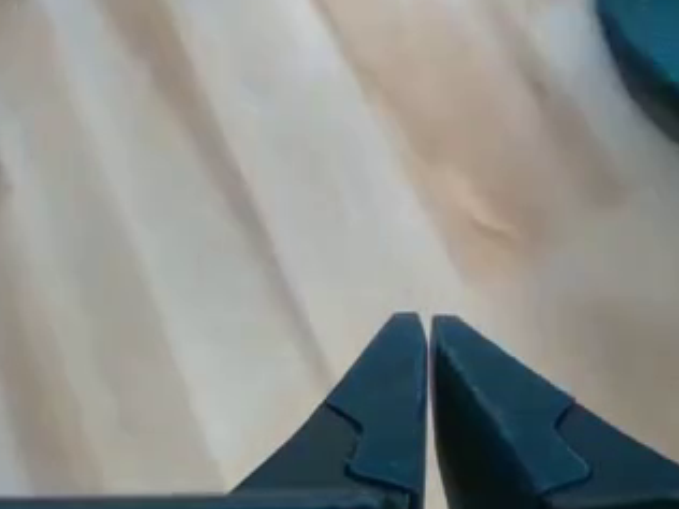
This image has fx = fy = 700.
i need the depth for point (441, 76)
Measure in millimeters. Answer in a sentence.

Its depth is about 171 millimeters.

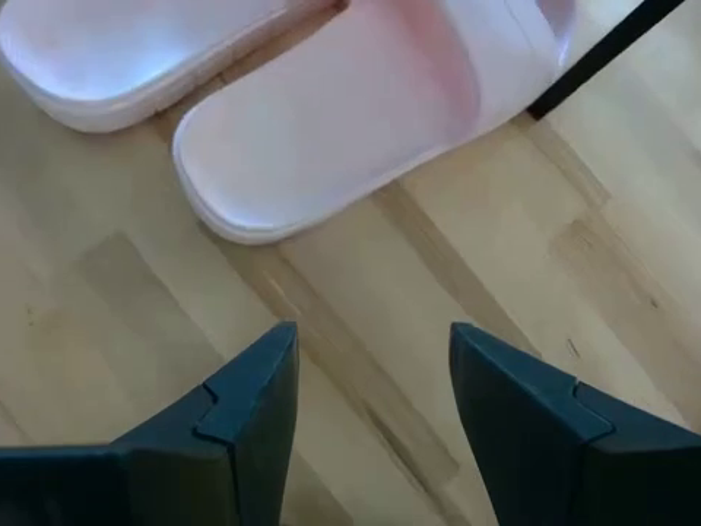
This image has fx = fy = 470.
i need the depth for point (322, 443)
Measure in millimeters. Answer in a sentence.

Its depth is about 235 millimeters.

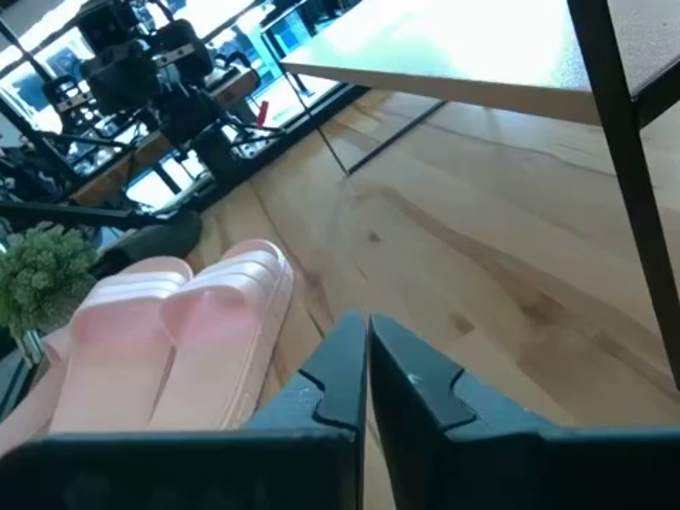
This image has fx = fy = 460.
i need the depth for point (500, 250)
Measure in millimeters. Answer in a sentence.

Its depth is about 322 millimeters.

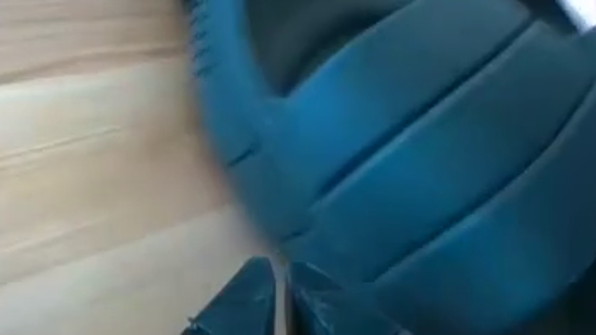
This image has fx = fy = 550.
i need the depth for point (68, 228)
Measure in millimeters. Answer in a sentence.

Its depth is about 143 millimeters.

